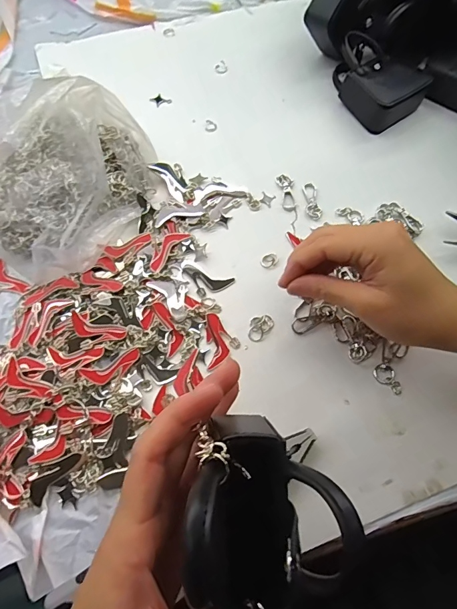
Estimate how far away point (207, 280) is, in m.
0.34
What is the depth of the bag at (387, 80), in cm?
41.8
